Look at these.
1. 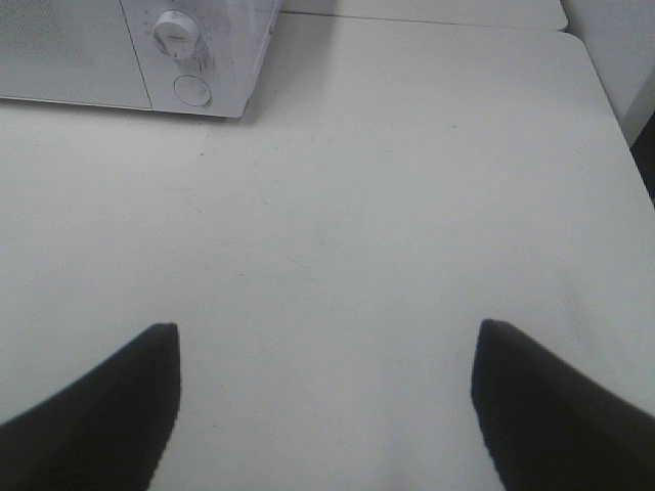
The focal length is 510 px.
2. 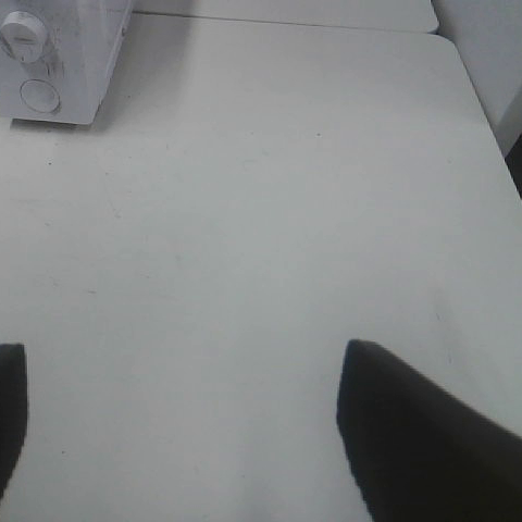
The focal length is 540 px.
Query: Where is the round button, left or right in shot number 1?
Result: left
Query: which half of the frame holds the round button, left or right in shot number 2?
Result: left
